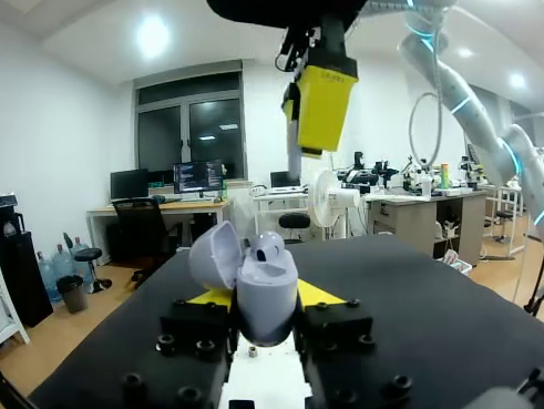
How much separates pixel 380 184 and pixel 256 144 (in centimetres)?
161.1

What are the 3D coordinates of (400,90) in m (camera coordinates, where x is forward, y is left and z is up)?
(2.546, -1.766, 1.524)

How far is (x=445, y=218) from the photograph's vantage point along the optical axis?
1490 millimetres

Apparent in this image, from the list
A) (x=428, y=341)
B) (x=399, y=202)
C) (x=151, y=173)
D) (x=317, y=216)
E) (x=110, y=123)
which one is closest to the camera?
(x=428, y=341)

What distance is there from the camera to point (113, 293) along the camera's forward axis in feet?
5.640

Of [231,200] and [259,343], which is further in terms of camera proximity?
[231,200]

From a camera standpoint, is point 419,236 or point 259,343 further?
point 419,236

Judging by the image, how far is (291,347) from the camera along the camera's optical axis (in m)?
0.252

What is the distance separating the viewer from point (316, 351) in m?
0.065

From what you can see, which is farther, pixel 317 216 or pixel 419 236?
pixel 419 236

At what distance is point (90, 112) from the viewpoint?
205.6cm

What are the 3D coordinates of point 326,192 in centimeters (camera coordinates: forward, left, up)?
(127.0, -30.1, 6.6)

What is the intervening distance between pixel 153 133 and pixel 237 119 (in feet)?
4.169

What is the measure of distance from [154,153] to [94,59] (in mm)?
1634

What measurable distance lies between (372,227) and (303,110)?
189.3cm

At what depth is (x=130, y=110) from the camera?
2853 mm

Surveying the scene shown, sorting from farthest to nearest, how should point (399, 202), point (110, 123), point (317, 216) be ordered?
point (110, 123), point (399, 202), point (317, 216)

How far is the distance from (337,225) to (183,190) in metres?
1.795

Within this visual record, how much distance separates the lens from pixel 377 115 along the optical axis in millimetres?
2620

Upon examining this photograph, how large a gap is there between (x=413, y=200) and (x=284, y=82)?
218.7 cm

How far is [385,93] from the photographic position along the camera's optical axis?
8.433 feet

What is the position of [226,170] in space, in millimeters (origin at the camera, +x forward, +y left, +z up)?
(3005, 596, 450)

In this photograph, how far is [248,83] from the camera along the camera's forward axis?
8.901ft
